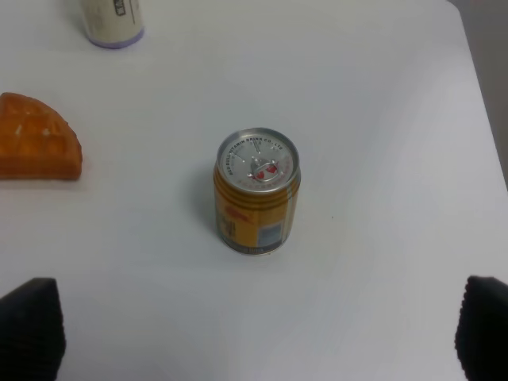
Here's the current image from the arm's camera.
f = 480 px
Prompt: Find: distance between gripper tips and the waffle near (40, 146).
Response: roughly 34.8 cm

